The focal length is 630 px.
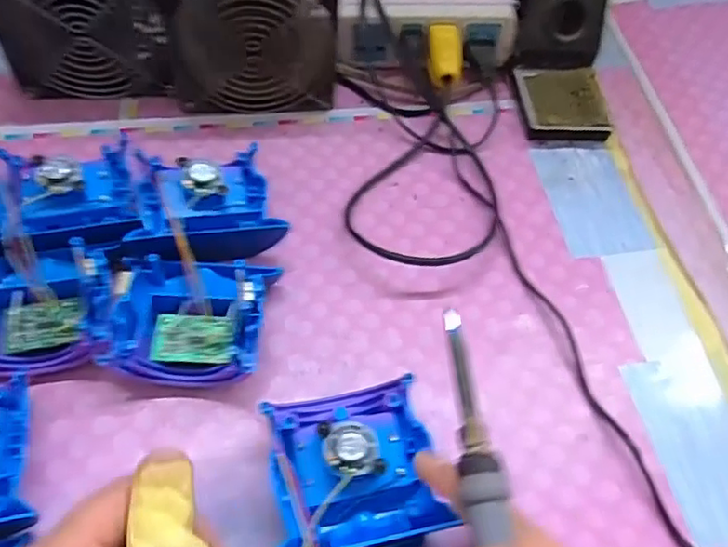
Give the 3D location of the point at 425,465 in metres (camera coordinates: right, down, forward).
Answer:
(0.028, 0.088, 0.290)

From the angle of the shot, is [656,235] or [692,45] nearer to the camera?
[656,235]

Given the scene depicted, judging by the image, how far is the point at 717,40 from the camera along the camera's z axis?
0.565 metres

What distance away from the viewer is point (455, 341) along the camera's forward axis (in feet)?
0.960

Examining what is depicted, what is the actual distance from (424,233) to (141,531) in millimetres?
291

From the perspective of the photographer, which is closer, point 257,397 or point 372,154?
point 257,397

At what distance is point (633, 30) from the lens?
581 mm

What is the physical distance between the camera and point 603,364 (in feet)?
1.281

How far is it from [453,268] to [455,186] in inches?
2.76

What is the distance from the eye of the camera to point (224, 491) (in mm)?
343

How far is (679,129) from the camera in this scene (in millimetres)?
518

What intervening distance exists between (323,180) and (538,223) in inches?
6.30

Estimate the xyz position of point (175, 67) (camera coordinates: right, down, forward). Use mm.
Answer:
(-140, -153, 465)

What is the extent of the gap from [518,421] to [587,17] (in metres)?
0.331

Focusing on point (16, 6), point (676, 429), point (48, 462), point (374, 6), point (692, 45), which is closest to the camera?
point (48, 462)

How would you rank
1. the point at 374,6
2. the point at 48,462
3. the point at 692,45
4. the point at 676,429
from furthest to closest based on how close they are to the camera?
the point at 692,45, the point at 374,6, the point at 676,429, the point at 48,462

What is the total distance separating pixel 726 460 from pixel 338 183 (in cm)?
30.2

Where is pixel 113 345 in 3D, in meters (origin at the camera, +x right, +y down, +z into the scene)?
(-0.137, 0.039, 0.344)

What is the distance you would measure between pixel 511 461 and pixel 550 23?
34.5cm

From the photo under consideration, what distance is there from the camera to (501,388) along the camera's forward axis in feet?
1.232

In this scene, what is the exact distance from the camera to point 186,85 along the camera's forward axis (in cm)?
47.2

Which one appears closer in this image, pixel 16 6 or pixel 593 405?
pixel 593 405

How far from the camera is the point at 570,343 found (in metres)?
0.395
